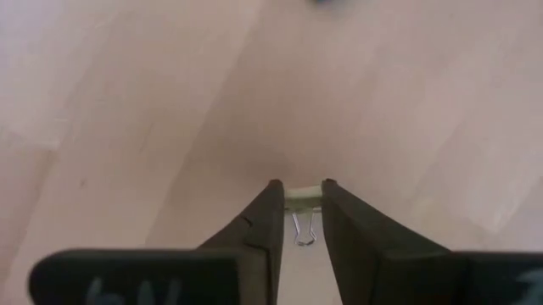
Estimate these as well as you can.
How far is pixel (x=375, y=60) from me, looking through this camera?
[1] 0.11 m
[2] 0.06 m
[1] 0.11 m
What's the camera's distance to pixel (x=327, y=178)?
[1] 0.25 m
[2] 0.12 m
[2] 0.12 m
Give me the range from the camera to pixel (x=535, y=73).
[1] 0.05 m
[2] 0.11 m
[2] 0.11 m
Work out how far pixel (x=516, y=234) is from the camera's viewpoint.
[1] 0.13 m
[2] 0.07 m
[1] 0.13 m
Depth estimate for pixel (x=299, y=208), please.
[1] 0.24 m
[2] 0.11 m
[2] 0.11 m
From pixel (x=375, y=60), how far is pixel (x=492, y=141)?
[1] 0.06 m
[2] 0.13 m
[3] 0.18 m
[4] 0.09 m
[1] 0.06 m
